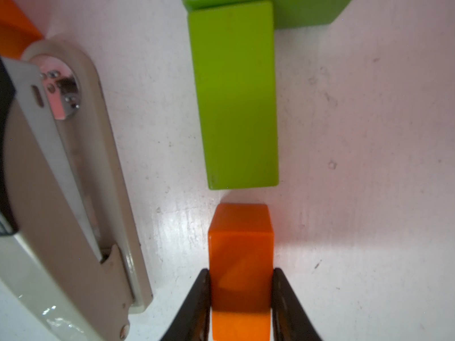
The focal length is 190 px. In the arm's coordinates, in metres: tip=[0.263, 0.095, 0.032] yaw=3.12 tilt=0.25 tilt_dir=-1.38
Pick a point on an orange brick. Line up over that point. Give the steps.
Orange brick: at (241, 236)
Where the gripper would land: (246, 279)
Error right in the picture ≈ -0.002 m
Error up in the picture ≈ 0.026 m
Picture right, in the arm's axes = (cos(yaw), sin(yaw)) = (cos(3.12), sin(3.12)) = (-1.000, 0.022)
Picture up, in the arm's axes = (-sin(yaw), cos(yaw)) = (-0.022, -1.000)
Move = error right × picture right + error up × picture up = -0.002 × (-1.000, 0.022) + 0.026 × (-0.022, -1.000) = (0.001, -0.026) m
Goal = tip + move = (0.263, 0.095) + (0.001, -0.026) = (0.264, 0.069) m
Length of the move = √(0.001² + (-0.026)²) = 0.026 m
Lined up before moving (within 0.02 m)? 0.026 ≥ 0.02, so no
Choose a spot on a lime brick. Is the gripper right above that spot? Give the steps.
Lime brick: at (236, 98)
Where the gripper would land: (246, 279)
Error right in the picture ≈ -0.004 m
Error up in the picture ≈ 0.079 m
Picture right, in the arm's axes = (cos(yaw), sin(yaw)) = (cos(3.12), sin(3.12)) = (-1.000, 0.022)
Picture up, in the arm's axes = (-sin(yaw), cos(yaw)) = (-0.022, -1.000)
Move = error right × picture right + error up × picture up = -0.004 × (-1.000, 0.022) + 0.079 × (-0.022, -1.000) = (0.002, -0.079) m
Goal = tip + move = (0.263, 0.095) + (0.002, -0.079) = (0.265, 0.016) m
Length of the move = √(0.002² + (-0.079)²) = 0.079 m
Lined up (within 0.02 m)? 0.079 ≥ 0.02, so no
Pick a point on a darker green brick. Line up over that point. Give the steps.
Darker green brick: at (303, 12)
Where the gripper would land: (246, 279)
Error right in the picture ≈ 0.023 m
Error up in the picture ≈ 0.112 m
Picture right, in the arm's axes = (cos(yaw), sin(yaw)) = (cos(3.12), sin(3.12)) = (-1.000, 0.022)
Picture up, in the arm's axes = (-sin(yaw), cos(yaw)) = (-0.022, -1.000)
Move = error right × picture right + error up × picture up = 0.023 × (-1.000, 0.022) + 0.112 × (-0.022, -1.000) = (-0.025, -0.111) m
Goal = tip + move = (0.263, 0.095) + (-0.025, -0.111) = (0.238, -0.016) m
Length of the move = √((-0.025)² + (-0.111)²) = 0.114 m
Lined up before moving (within 0.02 m)? 0.114 ≥ 0.02, so no
